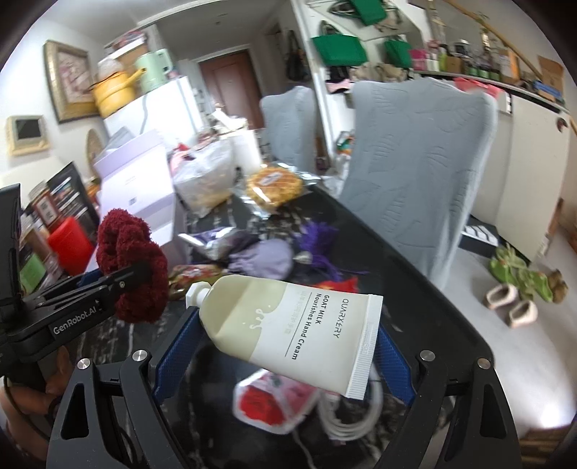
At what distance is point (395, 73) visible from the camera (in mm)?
1570

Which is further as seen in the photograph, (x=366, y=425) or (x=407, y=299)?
(x=407, y=299)

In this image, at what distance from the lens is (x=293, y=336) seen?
0.09 metres

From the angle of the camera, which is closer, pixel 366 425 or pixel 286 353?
pixel 286 353

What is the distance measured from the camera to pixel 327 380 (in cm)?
7.9

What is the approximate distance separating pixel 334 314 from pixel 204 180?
40.0 centimetres

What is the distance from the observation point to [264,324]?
10.1cm

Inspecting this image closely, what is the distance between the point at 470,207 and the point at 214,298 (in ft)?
1.53

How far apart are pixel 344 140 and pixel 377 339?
2.16 m

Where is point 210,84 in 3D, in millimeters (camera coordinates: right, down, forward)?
(-1271, -2802, 2946)

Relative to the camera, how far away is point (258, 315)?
10.4cm

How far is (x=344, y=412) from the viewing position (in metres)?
0.13

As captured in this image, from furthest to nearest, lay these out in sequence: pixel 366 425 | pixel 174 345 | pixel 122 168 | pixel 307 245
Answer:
pixel 122 168 > pixel 307 245 > pixel 366 425 > pixel 174 345

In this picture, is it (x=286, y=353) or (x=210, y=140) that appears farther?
(x=210, y=140)

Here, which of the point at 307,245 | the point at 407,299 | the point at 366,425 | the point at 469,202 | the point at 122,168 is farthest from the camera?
the point at 122,168

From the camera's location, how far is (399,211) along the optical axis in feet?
1.55

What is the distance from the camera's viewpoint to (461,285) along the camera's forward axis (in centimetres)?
89.3

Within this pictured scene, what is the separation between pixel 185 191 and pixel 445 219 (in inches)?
21.36

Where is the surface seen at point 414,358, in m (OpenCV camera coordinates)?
(0.052, 0.044, 0.069)

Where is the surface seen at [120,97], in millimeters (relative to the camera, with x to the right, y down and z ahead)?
(-850, -771, 718)

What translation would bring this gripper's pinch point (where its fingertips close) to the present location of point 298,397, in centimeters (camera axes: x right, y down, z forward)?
(1.0, 7.6, 0.9)

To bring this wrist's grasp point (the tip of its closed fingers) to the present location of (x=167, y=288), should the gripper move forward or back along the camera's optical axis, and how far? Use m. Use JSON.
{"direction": "forward", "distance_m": 0.052}

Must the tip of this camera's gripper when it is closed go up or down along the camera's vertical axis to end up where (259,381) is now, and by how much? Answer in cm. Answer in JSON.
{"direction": "down", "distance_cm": 7.7}

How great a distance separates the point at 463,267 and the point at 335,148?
1.58 metres

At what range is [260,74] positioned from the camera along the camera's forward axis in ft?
9.62

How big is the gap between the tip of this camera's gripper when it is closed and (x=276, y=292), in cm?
2.1

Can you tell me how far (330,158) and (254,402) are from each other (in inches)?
87.23
